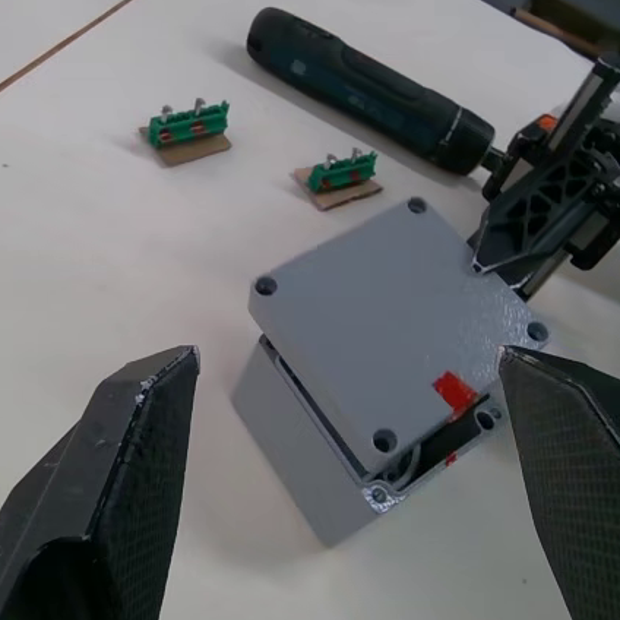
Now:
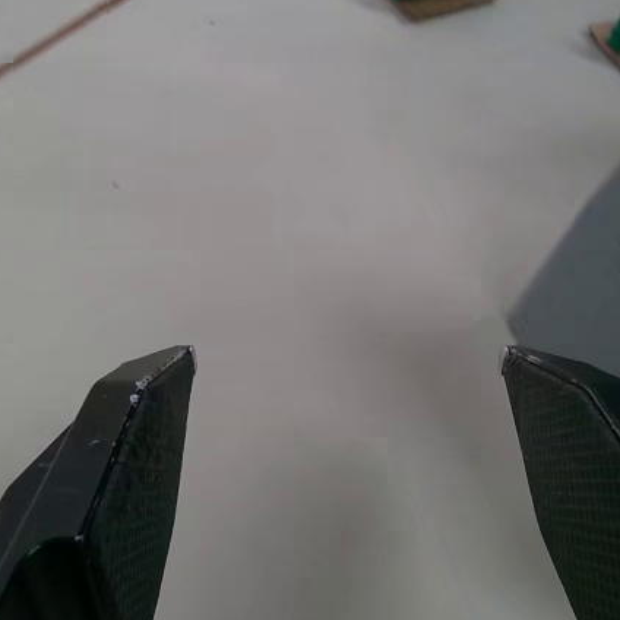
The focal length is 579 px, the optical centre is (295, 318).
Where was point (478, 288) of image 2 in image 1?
[211, 383]
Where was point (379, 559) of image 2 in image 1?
hidden
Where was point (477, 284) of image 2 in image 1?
[210, 380]
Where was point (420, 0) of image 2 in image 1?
[174, 149]
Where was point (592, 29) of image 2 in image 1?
[297, 174]
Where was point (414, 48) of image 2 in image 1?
[169, 190]
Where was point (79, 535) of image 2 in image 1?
on the gripper
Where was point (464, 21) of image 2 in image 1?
[207, 165]
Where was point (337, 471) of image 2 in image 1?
hidden
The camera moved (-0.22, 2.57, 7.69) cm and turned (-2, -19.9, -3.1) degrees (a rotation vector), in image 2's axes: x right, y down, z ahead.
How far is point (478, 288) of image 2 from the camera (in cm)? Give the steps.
Same point in image 1: (211, 383)
Lens distortion: small
Corrected for the turn = (211, 383) rotated by (2, 19.9, 3.1) degrees = (411, 364)
Disparity in y = 364 - 288 = 76 px
Pixels from centre = 364 - 318 = 46 px
Depth = (focal length · move down - pixels from centre · move ahead) / disparity = (579 · 2.57 - 46 · 7.69) / 76 = (1488.03 - 353.74) / 76 = 1134.29 / 76 = 14.9 cm
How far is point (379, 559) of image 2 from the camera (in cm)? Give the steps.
Same point in image 1: hidden, so can't triangulate
Depth ≈ 10.6 cm
